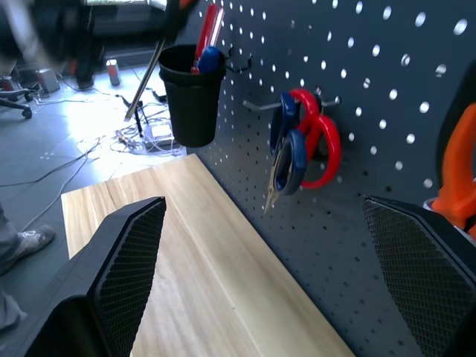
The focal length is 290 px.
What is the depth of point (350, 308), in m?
0.33
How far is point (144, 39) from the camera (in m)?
0.25
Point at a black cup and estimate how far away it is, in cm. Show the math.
Pixel: (191, 93)
Opposite edges: (190, 44), (197, 147)
Size in pixels = √((197 − 190)² + (147 − 44)²) = 103 px
Actual size ≈ 13.2 cm
Depth = focal length × actual size ÷ size in pixels = 290 × 13.2 ÷ 103 = 37.2 cm
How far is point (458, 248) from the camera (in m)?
0.07
